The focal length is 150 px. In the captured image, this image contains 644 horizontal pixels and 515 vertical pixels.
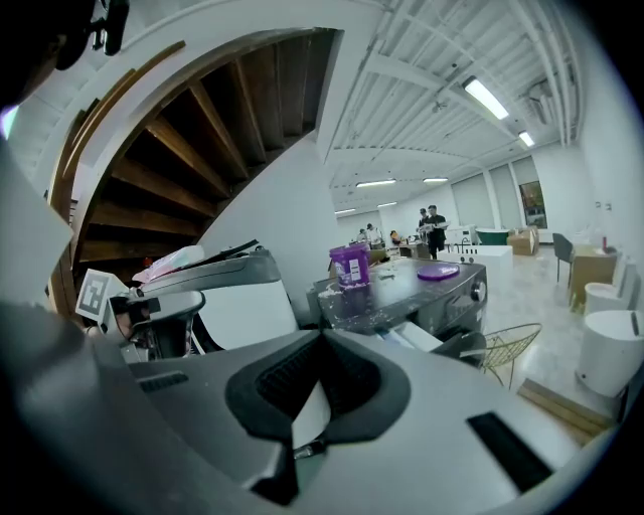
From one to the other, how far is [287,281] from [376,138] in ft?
8.725

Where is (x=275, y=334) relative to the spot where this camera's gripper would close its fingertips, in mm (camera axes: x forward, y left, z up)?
(326, 137, -196)

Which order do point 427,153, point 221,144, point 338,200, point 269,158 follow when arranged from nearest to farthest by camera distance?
point 221,144 → point 269,158 → point 427,153 → point 338,200

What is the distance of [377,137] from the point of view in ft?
6.868

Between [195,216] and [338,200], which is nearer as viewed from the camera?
[195,216]

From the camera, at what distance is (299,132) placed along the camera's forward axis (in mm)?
1486

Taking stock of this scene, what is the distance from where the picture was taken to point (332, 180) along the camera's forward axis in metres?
3.581

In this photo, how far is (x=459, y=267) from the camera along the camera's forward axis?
466 mm

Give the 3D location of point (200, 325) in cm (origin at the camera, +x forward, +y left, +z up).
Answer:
(32.6, 32.6, -19.1)

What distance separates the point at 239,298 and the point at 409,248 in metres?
4.429

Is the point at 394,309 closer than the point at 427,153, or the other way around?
the point at 394,309

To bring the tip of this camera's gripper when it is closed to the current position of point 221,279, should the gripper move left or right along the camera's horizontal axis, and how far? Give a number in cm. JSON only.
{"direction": "left", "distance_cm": 27.3}

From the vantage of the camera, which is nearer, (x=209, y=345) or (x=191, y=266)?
(x=209, y=345)

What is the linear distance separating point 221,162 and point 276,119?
2.021ft

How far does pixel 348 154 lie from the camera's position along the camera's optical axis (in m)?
2.442

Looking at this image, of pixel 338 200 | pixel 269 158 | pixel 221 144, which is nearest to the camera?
pixel 221 144

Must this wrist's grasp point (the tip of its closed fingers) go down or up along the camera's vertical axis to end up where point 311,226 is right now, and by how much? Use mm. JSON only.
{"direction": "up", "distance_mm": 374}

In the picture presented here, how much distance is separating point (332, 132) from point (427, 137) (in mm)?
2014

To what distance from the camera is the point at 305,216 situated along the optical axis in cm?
169.3

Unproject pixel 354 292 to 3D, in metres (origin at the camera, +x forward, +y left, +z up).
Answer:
(0.544, -0.123, -0.138)

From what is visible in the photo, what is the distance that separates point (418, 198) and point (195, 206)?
5291mm

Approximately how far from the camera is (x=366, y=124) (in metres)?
1.747

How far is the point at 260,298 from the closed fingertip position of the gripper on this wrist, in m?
0.370

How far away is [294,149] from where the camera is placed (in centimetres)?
159.7

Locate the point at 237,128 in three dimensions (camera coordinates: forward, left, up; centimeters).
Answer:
(88.4, 64.5, 98.1)

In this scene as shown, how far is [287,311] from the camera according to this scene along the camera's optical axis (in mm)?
514

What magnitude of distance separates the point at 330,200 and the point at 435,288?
1594 millimetres
